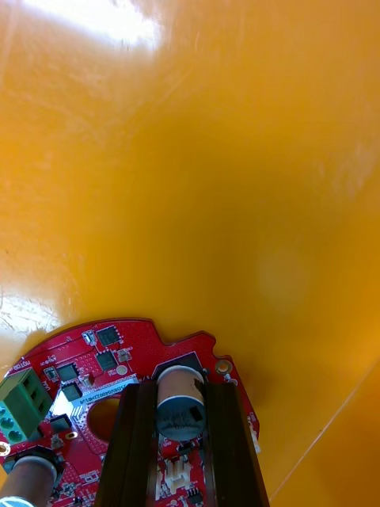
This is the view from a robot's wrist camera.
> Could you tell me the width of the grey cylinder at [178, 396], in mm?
Something like 14 mm.
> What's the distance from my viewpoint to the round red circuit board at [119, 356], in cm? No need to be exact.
About 10 cm.
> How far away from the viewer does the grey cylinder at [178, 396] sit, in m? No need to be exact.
I'd say 0.09 m.
